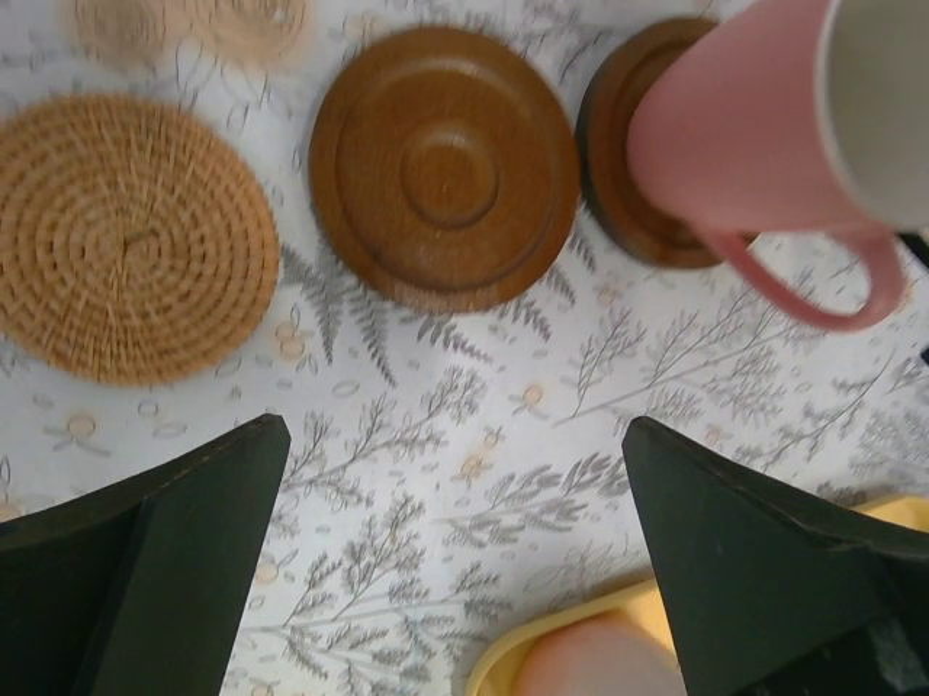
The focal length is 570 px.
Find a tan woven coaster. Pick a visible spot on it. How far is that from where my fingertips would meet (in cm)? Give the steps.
Where the fingertips would meet: at (453, 427), depth: about 14.9 cm
Tan woven coaster: at (140, 239), depth: about 19.2 cm
Forward = object depth - fingertip depth = 19.2 - 14.9 = 4.3 cm
Right of the fingertips: about -10.9 cm
Down from the fingertips: about -5.9 cm
Distance = sqrt(forward^2 + right^2 + down^2) = sqrt(4.3^2 + (-10.9)^2 + (-5.9)^2) = 13.1 cm
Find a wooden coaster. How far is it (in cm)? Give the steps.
Position in the image: (446, 170)
Edge pixels: (311, 169), (578, 169)
Span in pixels = 578 - 311 = 267 px
Actual span: about 10.7 cm
Distance from the camera = focal length * actual span / span in pixels = 570 * 10.7 / 267 = 22.8 cm
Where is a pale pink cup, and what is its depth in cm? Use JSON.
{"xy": [786, 123], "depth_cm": 15.3}
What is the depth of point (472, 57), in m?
0.213
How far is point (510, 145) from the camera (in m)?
0.226
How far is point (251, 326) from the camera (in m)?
0.207
